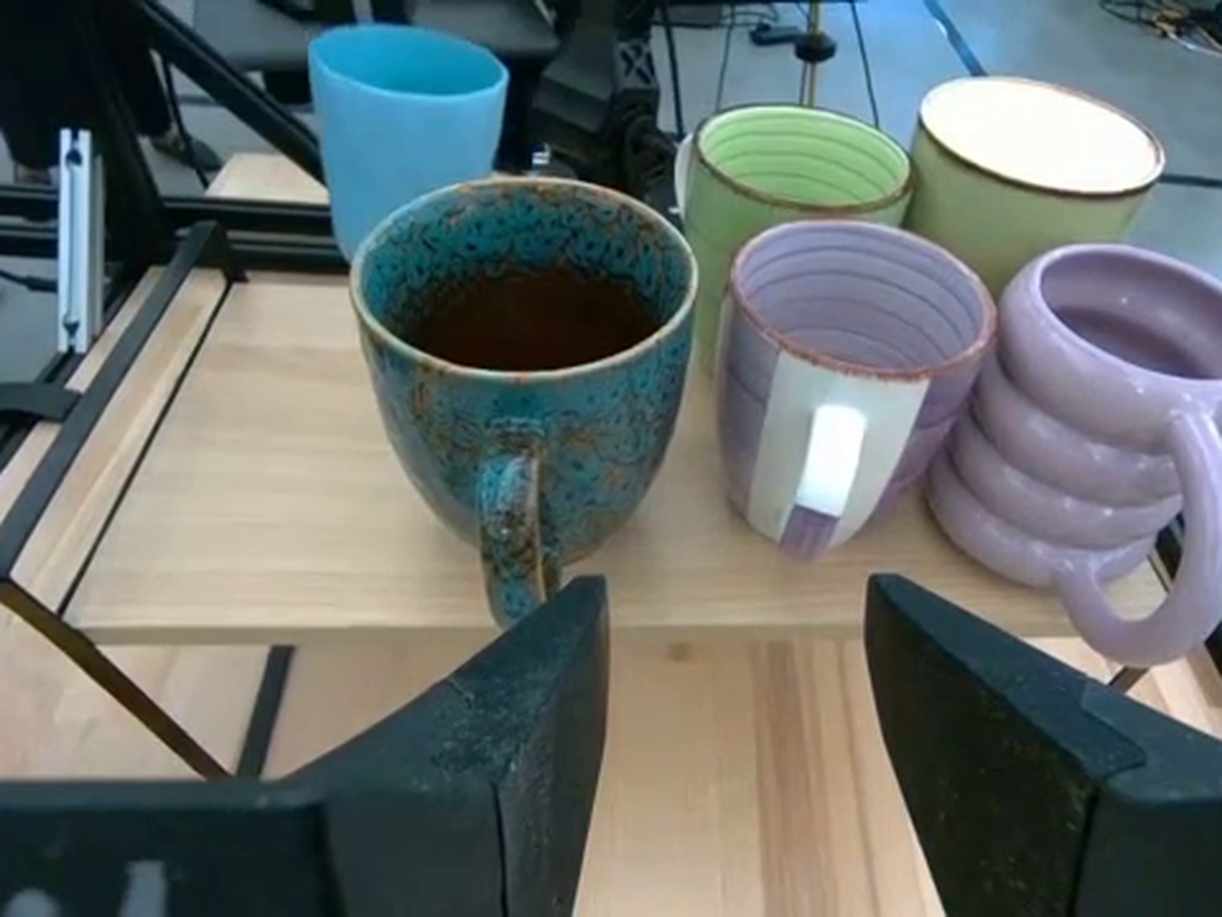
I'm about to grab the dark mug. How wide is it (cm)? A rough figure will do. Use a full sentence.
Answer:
The dark mug measures 10 centimetres across.
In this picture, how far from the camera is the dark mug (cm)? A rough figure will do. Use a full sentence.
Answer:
From the viewpoint of this photo, the dark mug is 28 centimetres away.
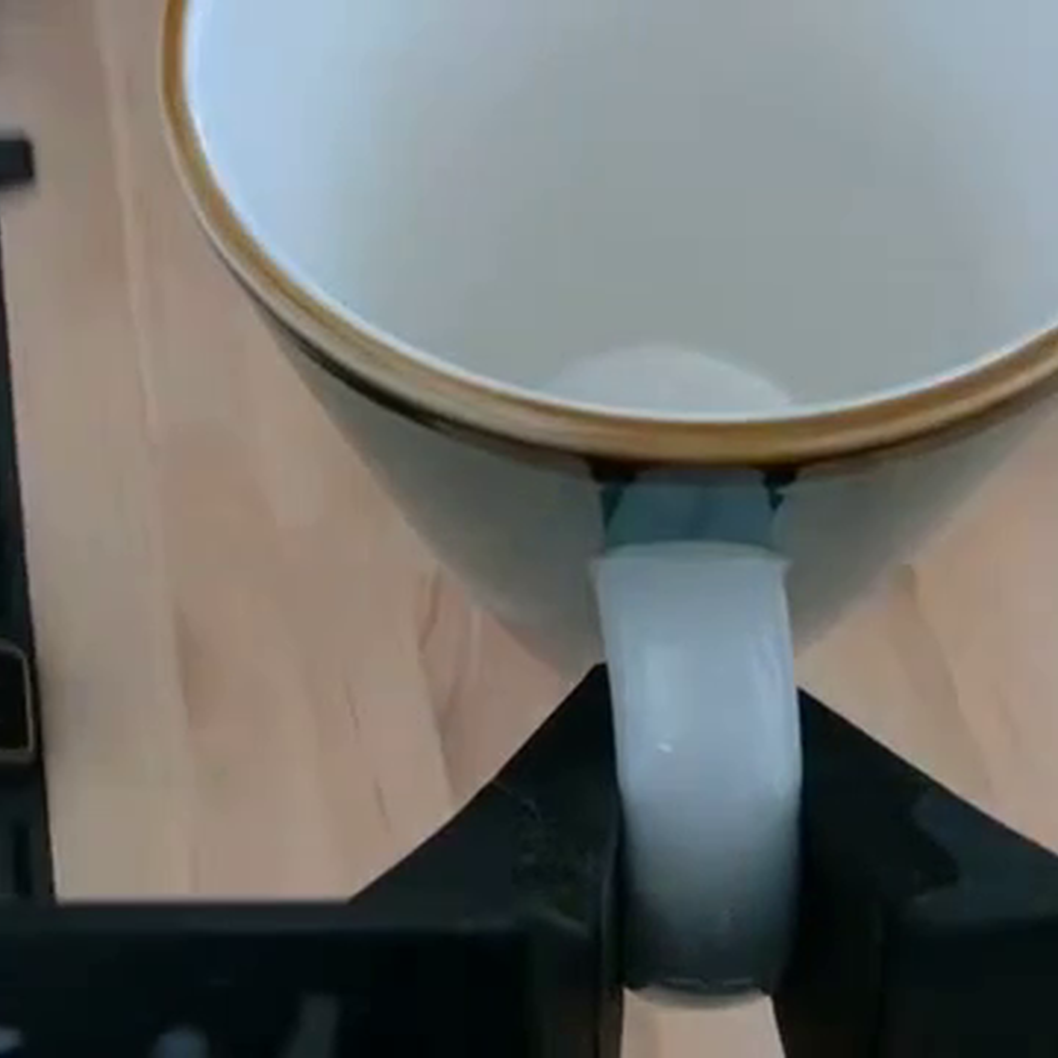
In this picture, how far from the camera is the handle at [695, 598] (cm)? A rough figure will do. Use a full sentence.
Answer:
From the viewpoint of this photo, the handle at [695, 598] is 8 centimetres away.
